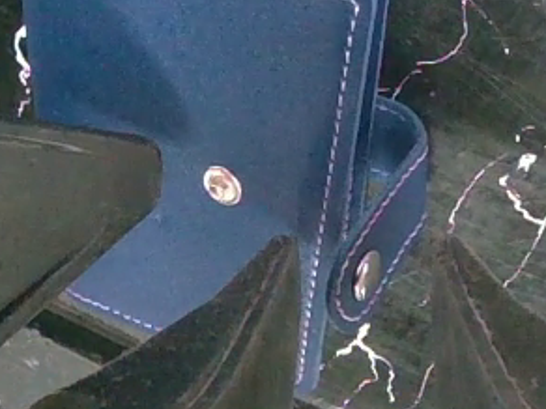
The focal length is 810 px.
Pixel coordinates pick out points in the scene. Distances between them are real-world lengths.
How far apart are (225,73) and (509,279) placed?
0.089 metres

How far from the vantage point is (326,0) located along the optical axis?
5.26 inches

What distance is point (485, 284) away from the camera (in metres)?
0.114

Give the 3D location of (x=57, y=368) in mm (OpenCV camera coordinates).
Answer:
(-68, 52, 274)

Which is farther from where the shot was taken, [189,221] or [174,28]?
[189,221]

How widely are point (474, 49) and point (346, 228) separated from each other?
4.5 cm

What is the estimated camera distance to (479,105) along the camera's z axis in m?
0.167

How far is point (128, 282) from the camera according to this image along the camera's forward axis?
19.6 centimetres

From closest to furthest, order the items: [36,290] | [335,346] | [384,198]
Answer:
[36,290]
[384,198]
[335,346]

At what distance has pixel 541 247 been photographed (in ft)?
0.605

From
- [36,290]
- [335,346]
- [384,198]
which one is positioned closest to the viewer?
[36,290]

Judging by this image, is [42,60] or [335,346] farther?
[335,346]

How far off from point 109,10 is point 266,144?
0.038 metres

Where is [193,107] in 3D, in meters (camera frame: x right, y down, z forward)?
(-0.015, -0.019, 0.158)

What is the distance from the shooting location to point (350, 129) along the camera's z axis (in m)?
0.145

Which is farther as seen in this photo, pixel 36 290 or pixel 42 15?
pixel 42 15

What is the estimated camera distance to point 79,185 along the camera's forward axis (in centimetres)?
14.1

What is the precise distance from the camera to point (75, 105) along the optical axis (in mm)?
173

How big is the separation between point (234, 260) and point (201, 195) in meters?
0.017

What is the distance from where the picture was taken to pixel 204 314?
10.6 centimetres

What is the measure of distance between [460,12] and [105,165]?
0.242 feet

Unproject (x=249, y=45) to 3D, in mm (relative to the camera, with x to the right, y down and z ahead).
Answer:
(-4, -28, 144)
